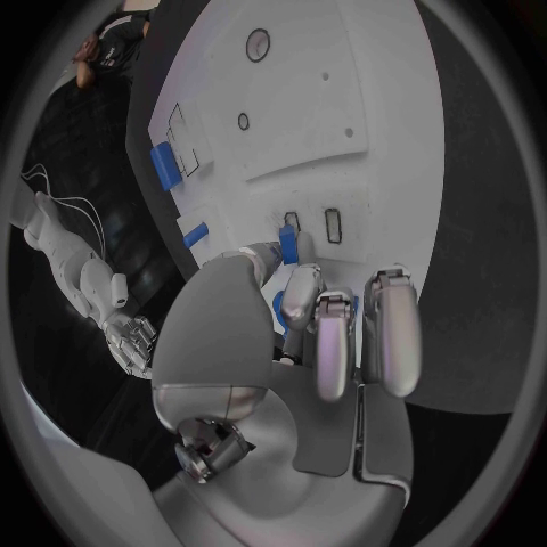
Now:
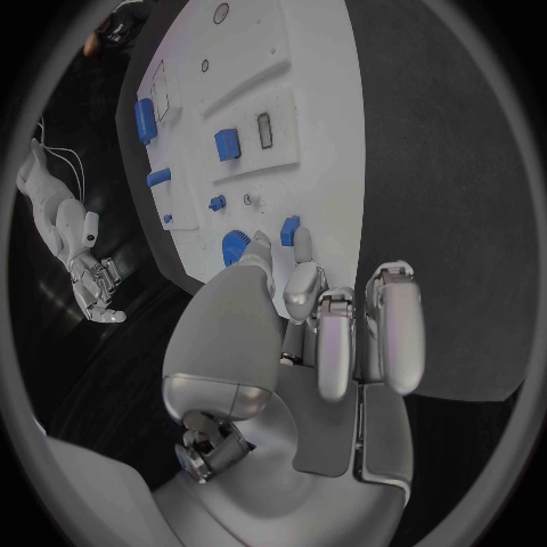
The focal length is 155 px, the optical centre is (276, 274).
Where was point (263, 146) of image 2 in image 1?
[330, 239]
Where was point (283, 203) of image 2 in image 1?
[343, 285]
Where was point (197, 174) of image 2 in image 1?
[241, 234]
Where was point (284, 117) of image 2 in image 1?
[357, 220]
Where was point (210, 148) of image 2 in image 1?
[260, 220]
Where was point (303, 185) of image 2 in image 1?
[366, 276]
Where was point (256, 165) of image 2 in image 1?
[321, 254]
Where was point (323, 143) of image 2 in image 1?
[392, 247]
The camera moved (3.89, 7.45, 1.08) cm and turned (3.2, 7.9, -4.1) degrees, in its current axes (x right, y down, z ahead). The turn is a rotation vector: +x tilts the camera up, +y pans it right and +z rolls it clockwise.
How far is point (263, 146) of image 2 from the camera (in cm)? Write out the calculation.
Match in image 1: (330, 239)
Lens distortion: too large to triangulate
Estimated depth: about 11.4 cm
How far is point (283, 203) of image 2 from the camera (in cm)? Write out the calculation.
Match in image 1: (343, 285)
Lens distortion: too large to triangulate
Estimated depth: about 14.0 cm
